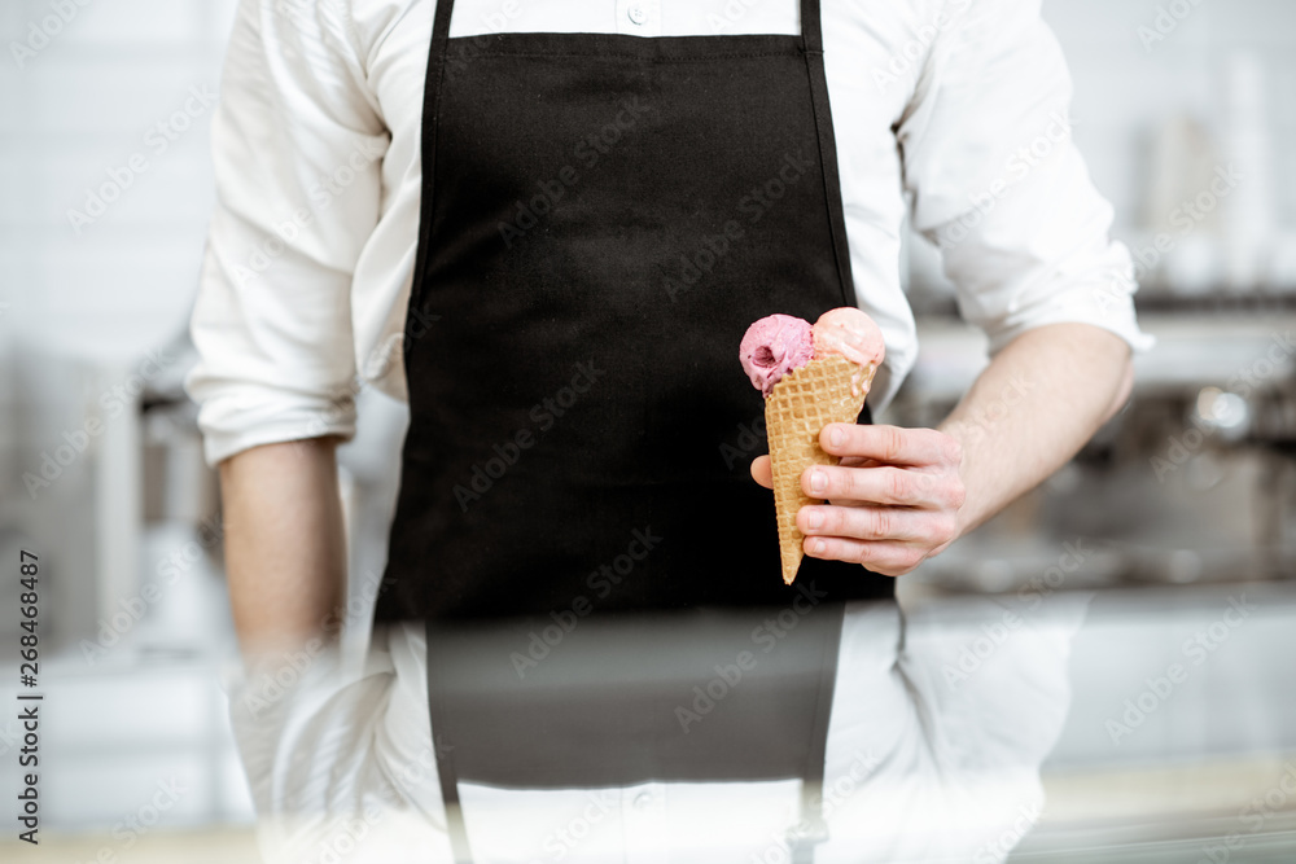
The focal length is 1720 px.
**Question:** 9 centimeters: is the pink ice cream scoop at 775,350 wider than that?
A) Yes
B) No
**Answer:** B)

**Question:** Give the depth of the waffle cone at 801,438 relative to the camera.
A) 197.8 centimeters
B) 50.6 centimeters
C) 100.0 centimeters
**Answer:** C)

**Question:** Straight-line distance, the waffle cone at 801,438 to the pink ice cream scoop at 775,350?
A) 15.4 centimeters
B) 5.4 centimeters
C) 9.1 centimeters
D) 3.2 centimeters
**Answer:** B)

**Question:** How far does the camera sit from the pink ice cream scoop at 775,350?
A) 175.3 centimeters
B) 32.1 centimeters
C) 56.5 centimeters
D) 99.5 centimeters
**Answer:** D)

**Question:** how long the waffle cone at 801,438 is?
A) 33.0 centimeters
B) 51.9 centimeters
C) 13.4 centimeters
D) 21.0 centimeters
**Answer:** C)

